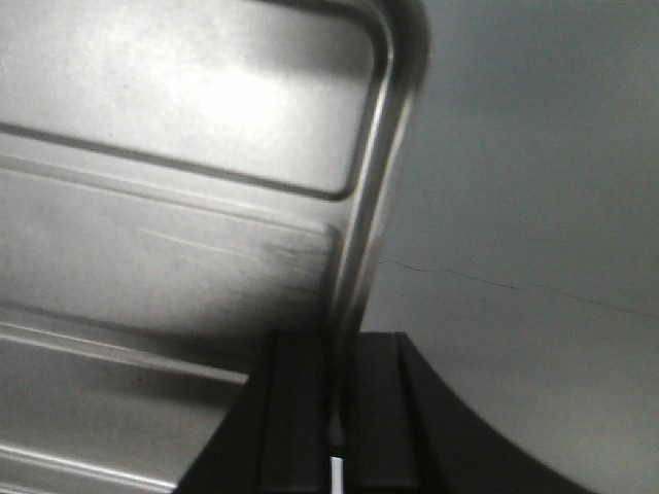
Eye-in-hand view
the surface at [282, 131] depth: 105 mm
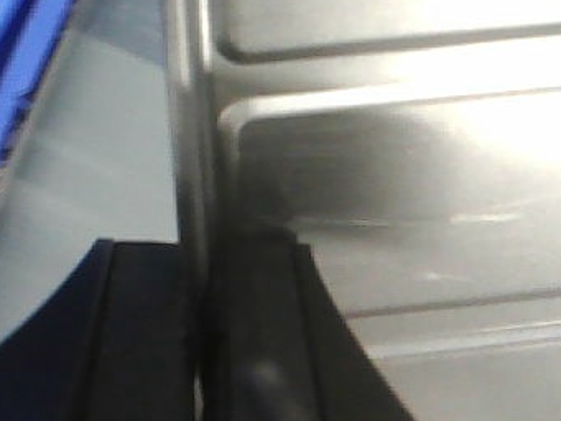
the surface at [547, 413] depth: 149 mm
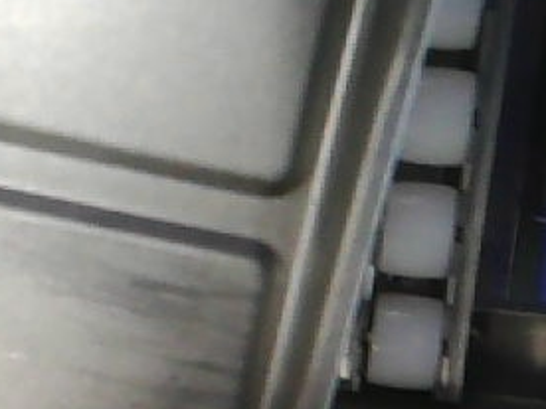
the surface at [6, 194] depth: 123 mm
